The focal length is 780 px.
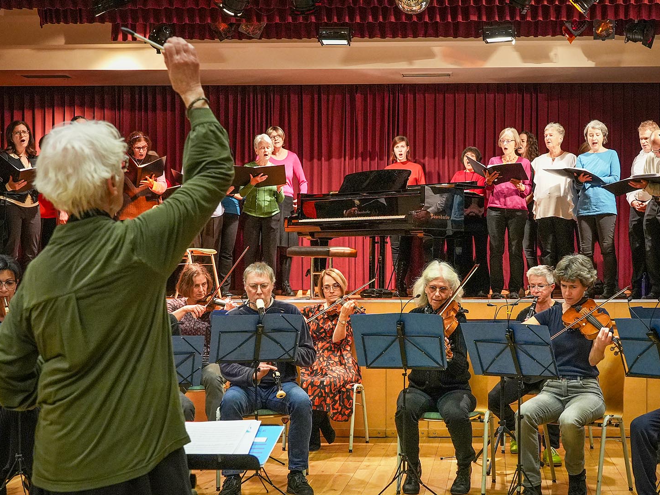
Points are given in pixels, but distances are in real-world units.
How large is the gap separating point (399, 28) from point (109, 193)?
21.8 ft

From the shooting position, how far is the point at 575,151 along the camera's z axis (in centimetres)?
966

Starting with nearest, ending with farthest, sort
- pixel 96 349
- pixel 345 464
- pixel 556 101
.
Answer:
pixel 96 349 < pixel 345 464 < pixel 556 101

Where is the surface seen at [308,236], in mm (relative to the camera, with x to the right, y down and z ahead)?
(-202, -102, 7387)

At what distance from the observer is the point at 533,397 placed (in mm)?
5347

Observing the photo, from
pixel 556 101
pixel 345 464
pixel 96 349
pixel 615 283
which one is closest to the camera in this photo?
pixel 96 349

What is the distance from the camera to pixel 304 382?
559 cm

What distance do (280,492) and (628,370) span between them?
2.18 m

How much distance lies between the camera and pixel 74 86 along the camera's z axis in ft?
33.0

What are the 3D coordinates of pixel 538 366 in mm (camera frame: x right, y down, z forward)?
(1137, 651, 4202)

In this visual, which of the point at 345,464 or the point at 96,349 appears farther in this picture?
the point at 345,464

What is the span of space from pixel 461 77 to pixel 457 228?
3.14 metres

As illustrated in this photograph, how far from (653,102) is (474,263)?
360 centimetres

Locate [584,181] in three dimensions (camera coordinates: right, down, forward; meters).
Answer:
(2.11, -0.55, 6.38)

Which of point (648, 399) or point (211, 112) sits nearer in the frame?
point (211, 112)

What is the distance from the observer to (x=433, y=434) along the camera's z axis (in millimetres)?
6421

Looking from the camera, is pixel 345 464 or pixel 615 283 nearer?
pixel 345 464

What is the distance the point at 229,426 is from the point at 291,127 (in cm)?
806

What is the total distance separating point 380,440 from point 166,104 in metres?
5.70

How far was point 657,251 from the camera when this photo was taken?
276 inches

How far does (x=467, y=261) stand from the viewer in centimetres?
771

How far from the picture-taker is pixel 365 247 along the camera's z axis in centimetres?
994

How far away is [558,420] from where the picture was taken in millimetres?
4559
